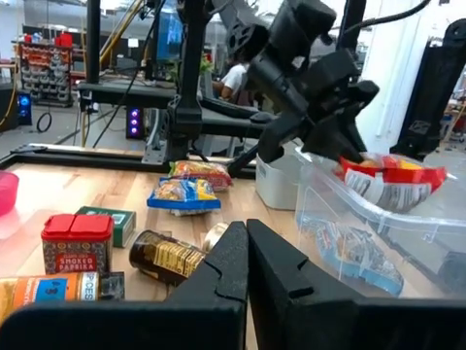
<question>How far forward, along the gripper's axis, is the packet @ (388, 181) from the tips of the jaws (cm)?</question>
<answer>About 21.9 cm</answer>
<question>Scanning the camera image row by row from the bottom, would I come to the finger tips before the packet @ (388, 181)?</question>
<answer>Yes</answer>
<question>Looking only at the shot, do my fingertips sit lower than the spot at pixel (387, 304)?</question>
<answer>No</answer>
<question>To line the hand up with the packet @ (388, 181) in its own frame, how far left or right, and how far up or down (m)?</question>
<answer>Right: 0.177 m, down: 0.063 m</answer>
